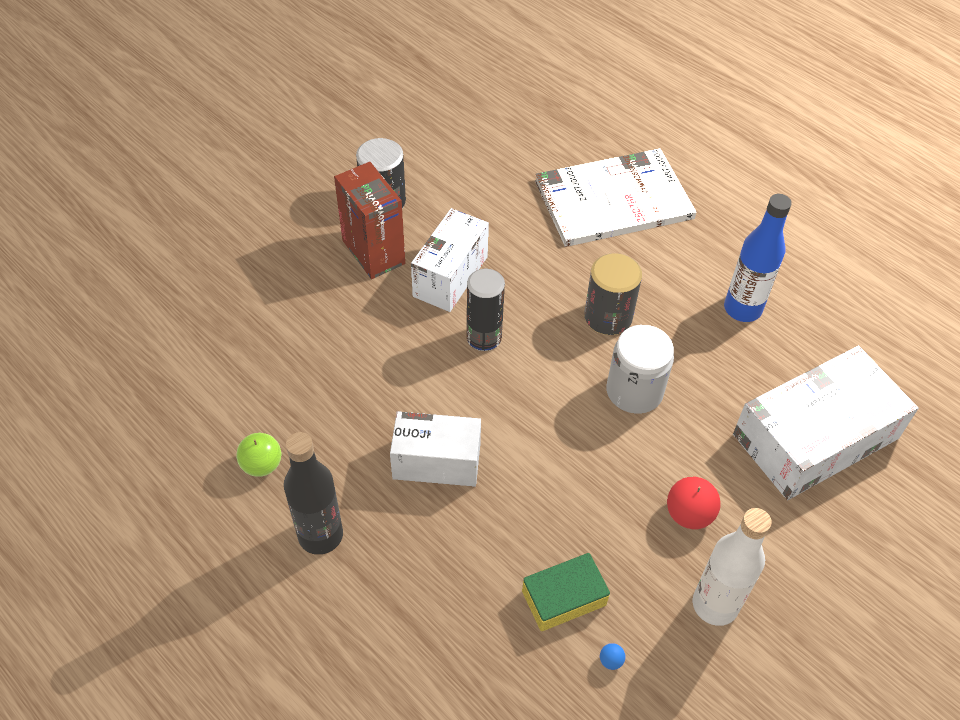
The camera sees the can near (612, 293) at a depth of 1.51 meters.
The camera sees the sponge near (565, 591) at a depth of 1.31 meters.
The camera sees the jar near (640, 369) at a depth of 1.43 meters.
Of the jar near (640, 369) and the sponge near (565, 591), the bigger one in real life is the jar.
